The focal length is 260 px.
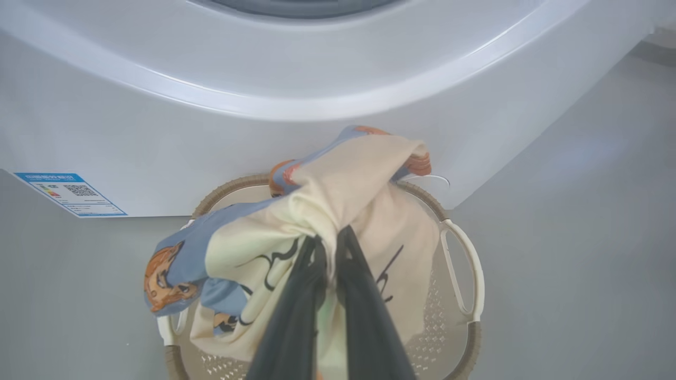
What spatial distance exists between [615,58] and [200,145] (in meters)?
0.38

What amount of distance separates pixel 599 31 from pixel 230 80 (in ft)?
0.95

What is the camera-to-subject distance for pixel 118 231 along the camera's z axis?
36.6 cm

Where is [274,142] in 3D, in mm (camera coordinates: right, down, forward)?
(-60, -39, 255)

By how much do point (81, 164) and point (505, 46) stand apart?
0.40 meters

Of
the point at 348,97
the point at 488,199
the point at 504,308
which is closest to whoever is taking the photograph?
the point at 348,97

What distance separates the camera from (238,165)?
28.1cm

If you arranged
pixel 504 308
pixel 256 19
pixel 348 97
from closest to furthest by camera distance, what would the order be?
pixel 256 19 < pixel 348 97 < pixel 504 308

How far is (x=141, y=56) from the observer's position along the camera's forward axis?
18.4 centimetres

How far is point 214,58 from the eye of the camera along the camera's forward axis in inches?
7.61

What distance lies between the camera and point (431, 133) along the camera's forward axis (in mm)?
264

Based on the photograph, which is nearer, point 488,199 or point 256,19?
point 256,19

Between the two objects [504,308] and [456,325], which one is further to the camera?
[504,308]

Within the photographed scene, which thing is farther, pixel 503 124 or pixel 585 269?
pixel 585 269

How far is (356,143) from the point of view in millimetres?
107

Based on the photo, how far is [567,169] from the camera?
0.55 m

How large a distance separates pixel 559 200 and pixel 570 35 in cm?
45.5

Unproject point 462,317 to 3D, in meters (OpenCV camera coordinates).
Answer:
(0.126, 0.135, 0.252)

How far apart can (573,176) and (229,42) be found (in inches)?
28.08

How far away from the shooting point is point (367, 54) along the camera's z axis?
20.3cm

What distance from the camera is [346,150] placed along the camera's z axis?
4.05 inches

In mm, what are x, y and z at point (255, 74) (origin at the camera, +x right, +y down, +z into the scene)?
(-65, -88, 208)

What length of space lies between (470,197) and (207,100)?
0.46 meters
